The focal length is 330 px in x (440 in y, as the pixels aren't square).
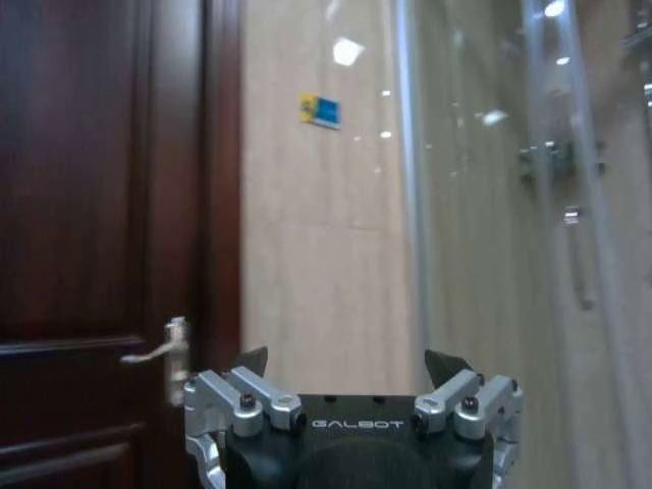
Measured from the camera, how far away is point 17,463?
1.924 feet

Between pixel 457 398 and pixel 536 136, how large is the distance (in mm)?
738

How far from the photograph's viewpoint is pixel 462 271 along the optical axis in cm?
96.6

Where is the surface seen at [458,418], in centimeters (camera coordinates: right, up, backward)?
(4.8, -4.9, -12.5)

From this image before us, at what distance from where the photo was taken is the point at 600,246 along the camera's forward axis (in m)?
0.653

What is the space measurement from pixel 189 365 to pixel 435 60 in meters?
0.947

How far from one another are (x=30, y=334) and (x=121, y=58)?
0.477 meters

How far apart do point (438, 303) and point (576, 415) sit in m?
0.391

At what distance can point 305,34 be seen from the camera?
0.904 metres

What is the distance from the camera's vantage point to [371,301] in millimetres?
909

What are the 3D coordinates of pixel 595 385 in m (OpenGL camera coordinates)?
(0.496, -0.197, -0.626)

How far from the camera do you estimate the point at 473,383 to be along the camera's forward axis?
5.65 inches

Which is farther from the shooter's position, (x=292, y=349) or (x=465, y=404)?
(x=292, y=349)

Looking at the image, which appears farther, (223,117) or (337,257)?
(337,257)

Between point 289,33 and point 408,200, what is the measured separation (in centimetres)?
48.4

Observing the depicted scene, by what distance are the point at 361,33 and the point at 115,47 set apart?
25.83 inches

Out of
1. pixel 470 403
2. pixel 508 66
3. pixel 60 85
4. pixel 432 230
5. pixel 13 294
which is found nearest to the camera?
pixel 470 403

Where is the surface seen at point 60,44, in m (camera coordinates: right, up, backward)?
(-0.580, 0.323, -0.696)

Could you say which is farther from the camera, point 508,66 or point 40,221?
point 508,66

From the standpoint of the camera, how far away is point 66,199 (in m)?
0.670

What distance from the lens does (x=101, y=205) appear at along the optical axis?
699 mm

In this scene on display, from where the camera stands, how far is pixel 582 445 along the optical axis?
63.0cm

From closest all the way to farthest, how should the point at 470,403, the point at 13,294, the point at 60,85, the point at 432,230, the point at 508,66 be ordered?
the point at 470,403
the point at 13,294
the point at 60,85
the point at 508,66
the point at 432,230
